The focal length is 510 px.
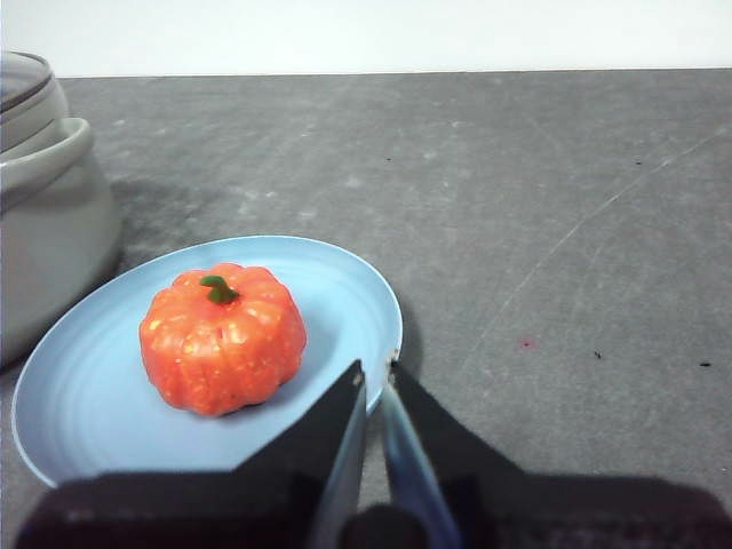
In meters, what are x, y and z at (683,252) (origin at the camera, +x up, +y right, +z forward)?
(0.014, 0.206, 0.346)

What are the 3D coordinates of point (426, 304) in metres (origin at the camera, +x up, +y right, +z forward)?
(-0.020, 0.032, 0.326)

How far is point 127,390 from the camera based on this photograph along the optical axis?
0.282 m

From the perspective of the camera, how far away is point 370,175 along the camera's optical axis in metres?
0.478

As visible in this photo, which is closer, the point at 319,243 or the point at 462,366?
the point at 462,366

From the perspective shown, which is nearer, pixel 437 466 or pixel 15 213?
pixel 437 466

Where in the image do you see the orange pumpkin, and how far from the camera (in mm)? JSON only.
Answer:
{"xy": [222, 337], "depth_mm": 236}

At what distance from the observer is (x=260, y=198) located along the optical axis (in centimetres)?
45.7

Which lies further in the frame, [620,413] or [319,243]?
[319,243]

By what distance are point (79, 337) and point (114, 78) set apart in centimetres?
67.0

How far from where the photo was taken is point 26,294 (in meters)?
0.283

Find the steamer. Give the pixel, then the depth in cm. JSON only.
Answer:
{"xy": [47, 217], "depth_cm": 28.2}

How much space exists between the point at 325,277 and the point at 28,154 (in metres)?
0.176

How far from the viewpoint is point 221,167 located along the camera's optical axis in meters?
0.516

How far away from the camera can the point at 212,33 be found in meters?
0.760

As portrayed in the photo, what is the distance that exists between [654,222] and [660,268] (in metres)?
0.057

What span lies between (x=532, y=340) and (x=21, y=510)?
0.266 meters

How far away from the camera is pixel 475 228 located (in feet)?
1.282

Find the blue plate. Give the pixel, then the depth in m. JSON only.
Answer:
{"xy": [79, 376], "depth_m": 0.286}

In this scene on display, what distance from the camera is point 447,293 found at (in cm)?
33.2
